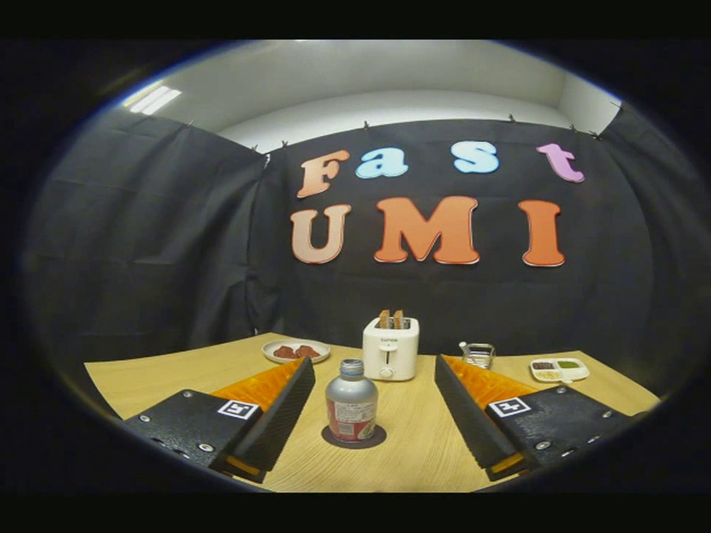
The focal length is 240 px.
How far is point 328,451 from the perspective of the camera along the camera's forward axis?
24.7 cm

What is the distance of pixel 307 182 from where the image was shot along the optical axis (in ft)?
3.436

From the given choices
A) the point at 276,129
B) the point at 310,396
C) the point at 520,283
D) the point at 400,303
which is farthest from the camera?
the point at 276,129

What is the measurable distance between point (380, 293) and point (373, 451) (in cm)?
65.1

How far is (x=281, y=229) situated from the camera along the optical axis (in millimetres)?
1105

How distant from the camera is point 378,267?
0.873m

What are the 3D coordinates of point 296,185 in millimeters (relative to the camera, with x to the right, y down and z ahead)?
(-284, -446, 1079)

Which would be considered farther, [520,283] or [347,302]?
[347,302]

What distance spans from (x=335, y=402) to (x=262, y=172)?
1304 millimetres

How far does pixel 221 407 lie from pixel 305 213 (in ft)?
3.400

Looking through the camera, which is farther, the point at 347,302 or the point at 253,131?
the point at 253,131

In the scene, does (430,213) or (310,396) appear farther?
(430,213)

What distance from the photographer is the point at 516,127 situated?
655 millimetres

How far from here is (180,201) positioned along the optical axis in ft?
2.512

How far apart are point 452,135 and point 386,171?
0.328m

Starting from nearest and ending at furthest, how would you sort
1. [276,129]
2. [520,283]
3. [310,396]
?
[310,396], [520,283], [276,129]

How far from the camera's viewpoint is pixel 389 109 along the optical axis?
1.167 m

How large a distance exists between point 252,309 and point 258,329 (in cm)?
11.5

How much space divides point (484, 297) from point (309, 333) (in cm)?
72.8

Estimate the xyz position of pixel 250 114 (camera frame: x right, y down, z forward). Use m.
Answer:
(-0.977, -1.603, 1.628)

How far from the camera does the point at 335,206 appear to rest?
0.969 m

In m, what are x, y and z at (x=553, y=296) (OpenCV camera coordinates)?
(0.651, 0.106, 0.596)

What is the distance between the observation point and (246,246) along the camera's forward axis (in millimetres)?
1112
